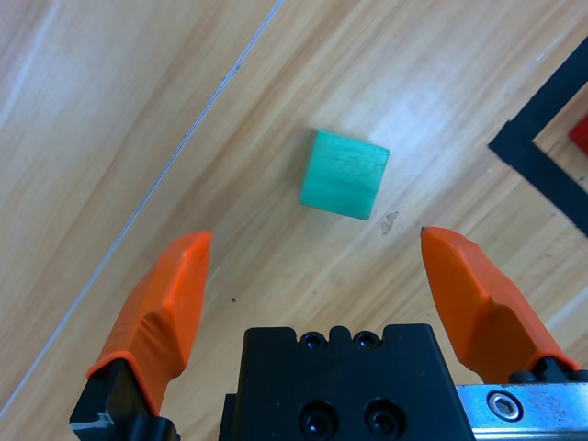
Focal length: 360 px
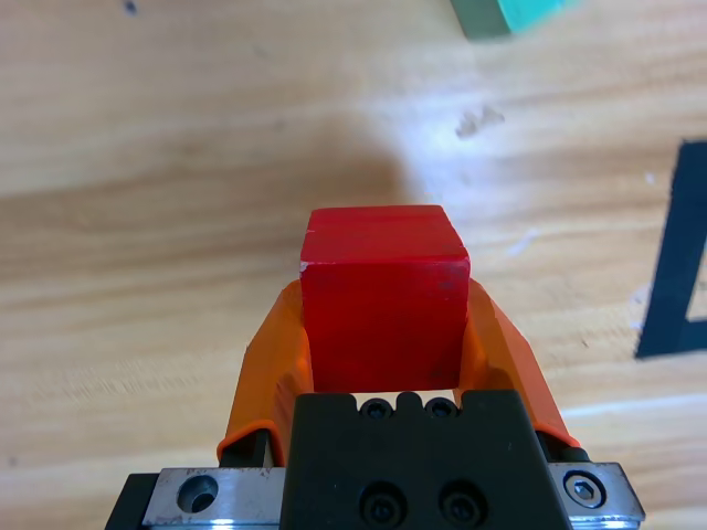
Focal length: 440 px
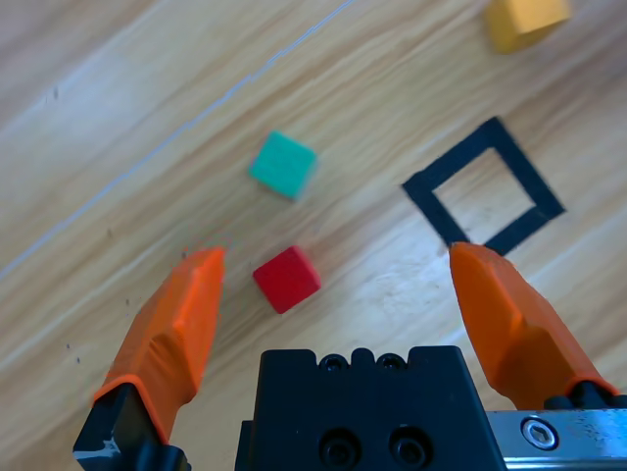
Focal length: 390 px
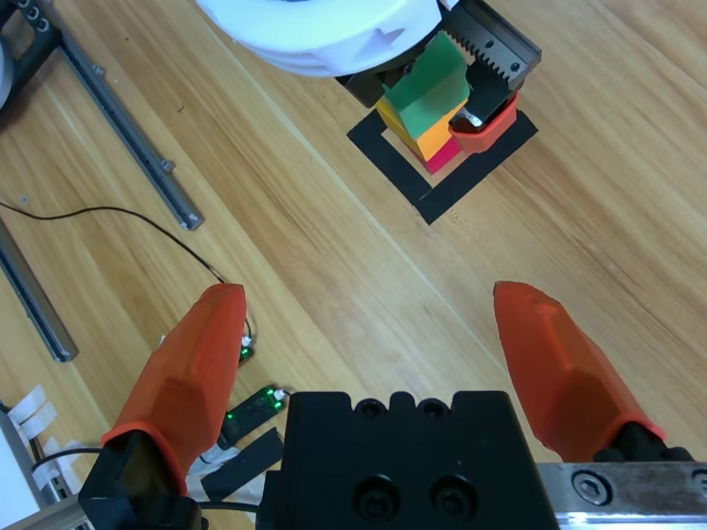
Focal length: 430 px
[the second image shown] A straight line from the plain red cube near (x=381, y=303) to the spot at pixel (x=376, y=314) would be 0.3 cm long.
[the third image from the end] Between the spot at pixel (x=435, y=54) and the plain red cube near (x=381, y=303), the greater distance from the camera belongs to the spot at pixel (x=435, y=54).
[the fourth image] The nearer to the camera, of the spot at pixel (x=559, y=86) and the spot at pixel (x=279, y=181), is the spot at pixel (x=559, y=86).
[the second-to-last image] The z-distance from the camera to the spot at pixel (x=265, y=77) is 33.5 cm.
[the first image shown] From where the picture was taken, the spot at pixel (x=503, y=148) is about 23.0 cm away.
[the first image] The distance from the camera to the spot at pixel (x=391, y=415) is 6.3 cm.
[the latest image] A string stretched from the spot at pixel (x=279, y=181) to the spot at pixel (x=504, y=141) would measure 18.2 cm.
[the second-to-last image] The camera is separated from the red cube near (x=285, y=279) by 29.9 cm.
